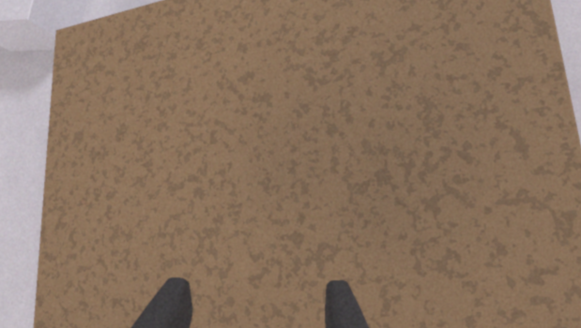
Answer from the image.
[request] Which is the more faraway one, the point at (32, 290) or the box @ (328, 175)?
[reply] It would be the point at (32, 290).
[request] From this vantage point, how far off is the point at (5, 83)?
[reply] Somewhere near 299 mm.
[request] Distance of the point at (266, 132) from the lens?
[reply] That's 180 mm.
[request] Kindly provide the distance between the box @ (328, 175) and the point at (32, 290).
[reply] It's about 193 mm.
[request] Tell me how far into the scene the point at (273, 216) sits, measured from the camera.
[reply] It's about 171 mm away.
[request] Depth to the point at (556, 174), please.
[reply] 143 mm.
